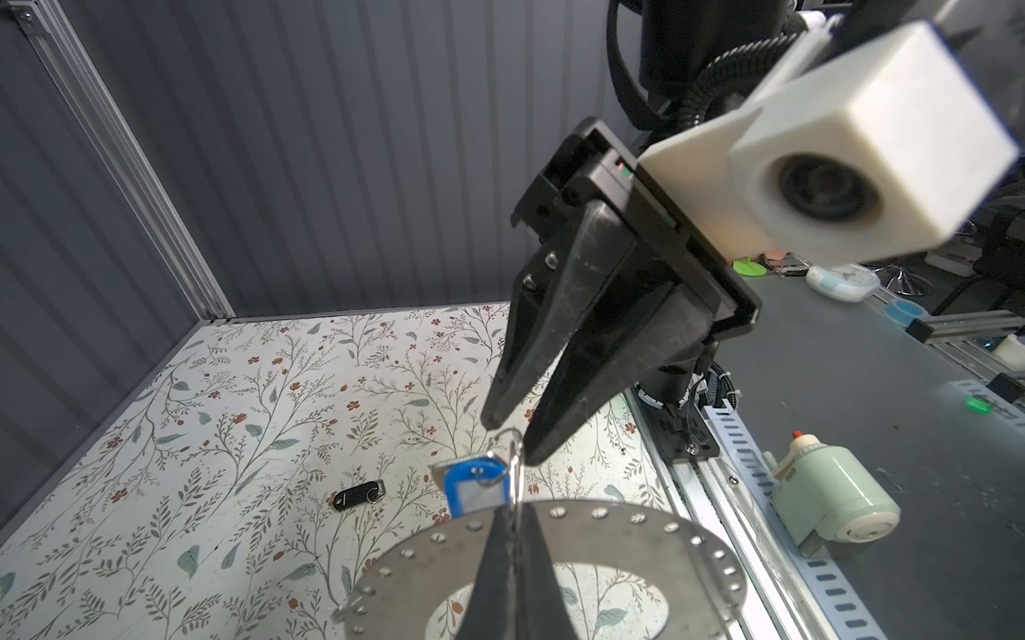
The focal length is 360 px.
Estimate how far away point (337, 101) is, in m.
0.538
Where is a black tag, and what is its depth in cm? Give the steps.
Position in the image: (368, 492)
Edges: (333, 501), (384, 489)
Size in pixels = √((384 − 333)² + (501 − 489)²) = 52 px
Real size ≈ 5.6 cm
Depth = focal length × real size / size in pixels = 360 × 5.6 / 52 = 38.8 cm
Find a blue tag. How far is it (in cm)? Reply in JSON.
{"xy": [475, 470], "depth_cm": 10.4}
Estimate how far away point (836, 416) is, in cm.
47.4
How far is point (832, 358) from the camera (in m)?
0.555
